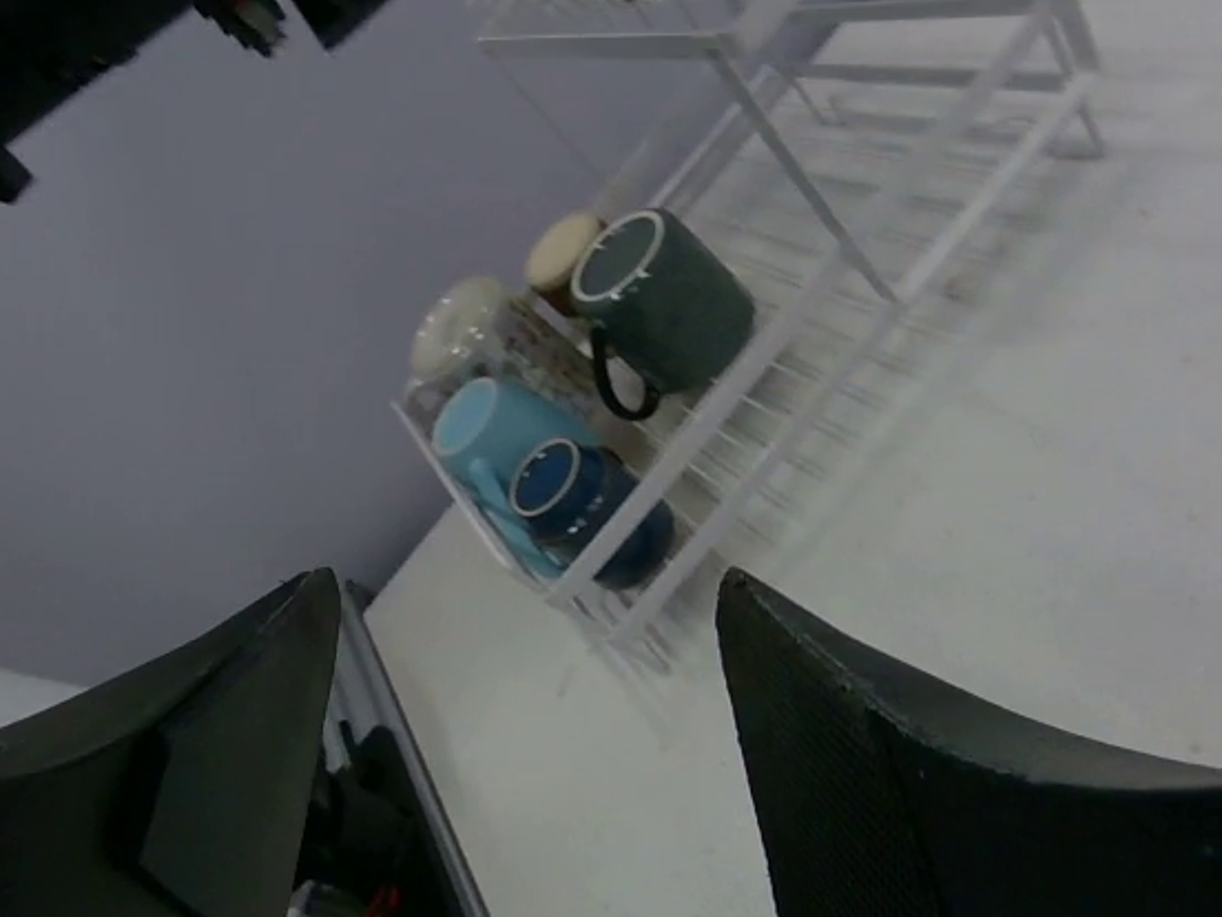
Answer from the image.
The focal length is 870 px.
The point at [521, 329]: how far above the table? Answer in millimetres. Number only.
137
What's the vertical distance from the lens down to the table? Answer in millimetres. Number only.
389
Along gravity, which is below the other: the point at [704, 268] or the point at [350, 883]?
point at [350, 883]
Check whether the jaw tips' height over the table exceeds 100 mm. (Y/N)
Y
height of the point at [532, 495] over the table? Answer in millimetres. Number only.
124
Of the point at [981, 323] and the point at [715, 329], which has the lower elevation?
point at [981, 323]
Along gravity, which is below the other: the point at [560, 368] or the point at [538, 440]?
point at [560, 368]
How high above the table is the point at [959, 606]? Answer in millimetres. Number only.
0
